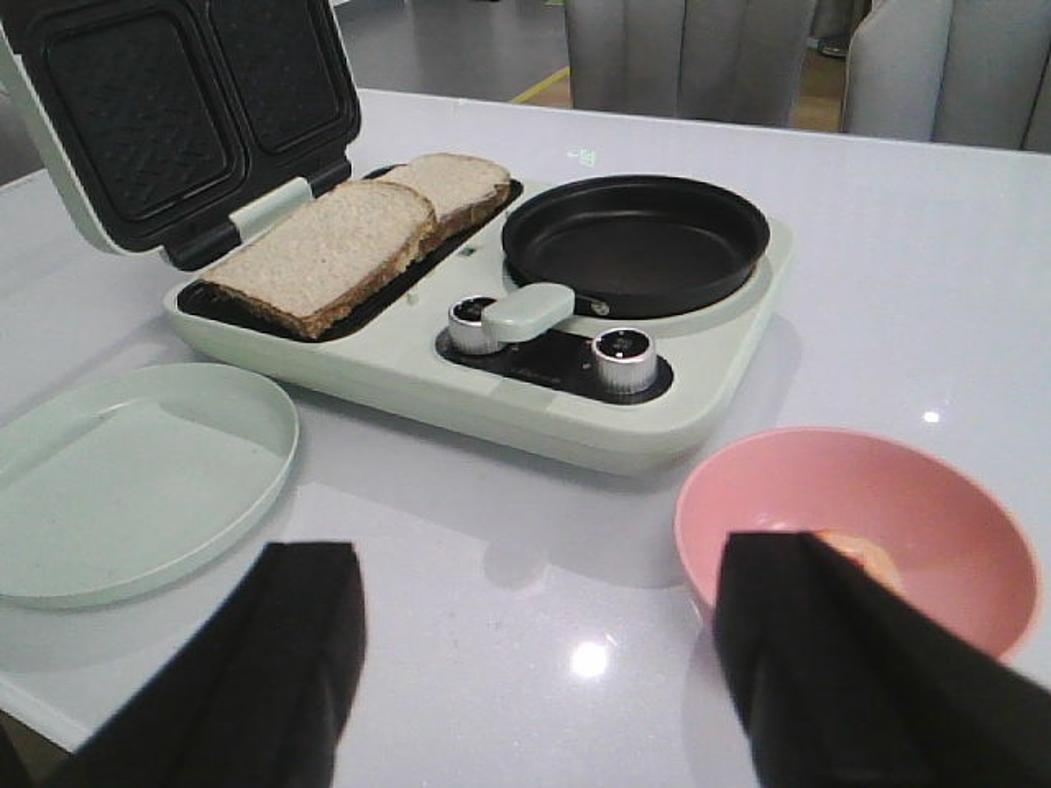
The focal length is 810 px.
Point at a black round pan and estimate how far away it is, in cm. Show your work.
Position in the image: (644, 245)
Endpoints: (504, 247), (766, 247)
Apparent span = 766 - 504 = 262 px
True span ≈ 15.6 cm
Depth = focal length · true span / apparent span = 810 · 15.6 / 262 = 48.2 cm
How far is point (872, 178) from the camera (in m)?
0.733
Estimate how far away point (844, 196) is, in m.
0.704
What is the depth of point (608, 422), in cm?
38.4
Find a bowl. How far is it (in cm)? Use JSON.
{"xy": [958, 549], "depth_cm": 34.0}
